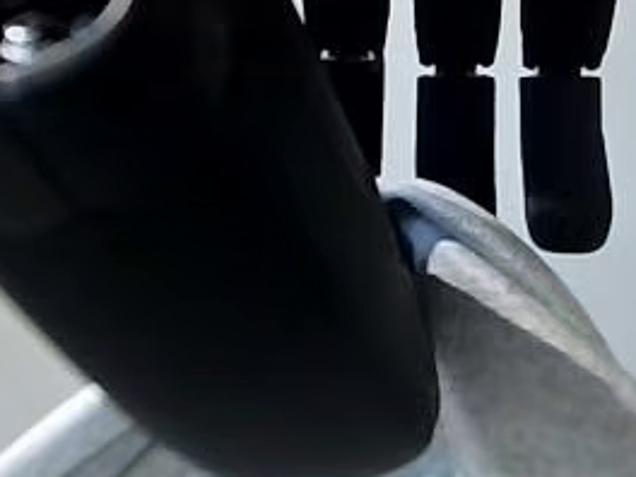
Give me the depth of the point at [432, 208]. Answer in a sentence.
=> The distance from the camera to the point at [432, 208] is 10.4 cm.
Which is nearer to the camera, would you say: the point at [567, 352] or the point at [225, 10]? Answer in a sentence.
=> Checking the point at [567, 352] against the point at [225, 10], the one with less depth is the point at [225, 10].
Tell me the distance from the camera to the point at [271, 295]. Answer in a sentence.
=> In this image, the depth of the point at [271, 295] is roughly 7.4 cm.
